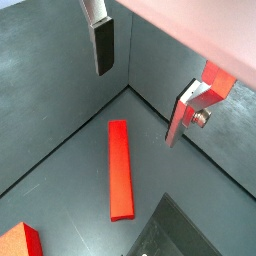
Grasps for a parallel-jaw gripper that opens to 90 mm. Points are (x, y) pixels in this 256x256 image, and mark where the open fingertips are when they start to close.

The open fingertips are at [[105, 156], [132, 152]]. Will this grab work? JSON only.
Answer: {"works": true}

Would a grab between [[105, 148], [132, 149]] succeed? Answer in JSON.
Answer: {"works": true}

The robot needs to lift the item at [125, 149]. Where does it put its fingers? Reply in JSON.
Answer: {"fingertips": [[104, 168], [135, 165]]}

